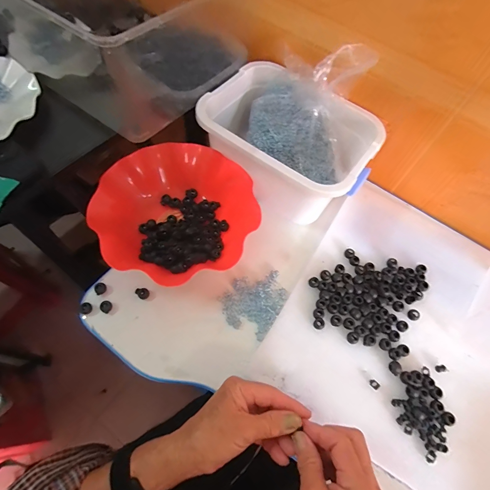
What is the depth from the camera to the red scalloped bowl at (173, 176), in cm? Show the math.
Edges: (85, 215), (261, 215)
Physical size parallel to the image plane ≈ 26.1 cm
Apparent size = 261 − 85 = 176 px
Focal length ≈ 310 px
Distance from the camera = focal length × physical size / apparent size = 310 × 26.1 / 176 = 46.0 cm
